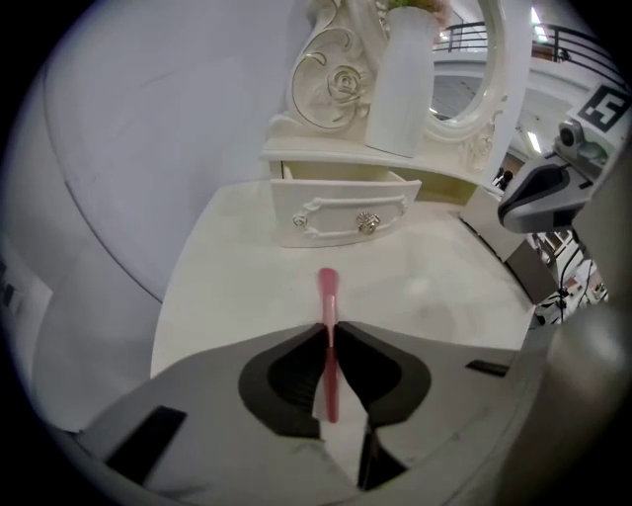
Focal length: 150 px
Distance of the point at (333, 301) from the lens? I need it in mm. Leave out the unit. -> 122
Pick the farther one: the point at (272, 226) or the point at (254, 268). -> point at (272, 226)
Report the depth value at the thin pink makeup stick at (327, 295). I need it in mm. Leave out the unit. -> 126
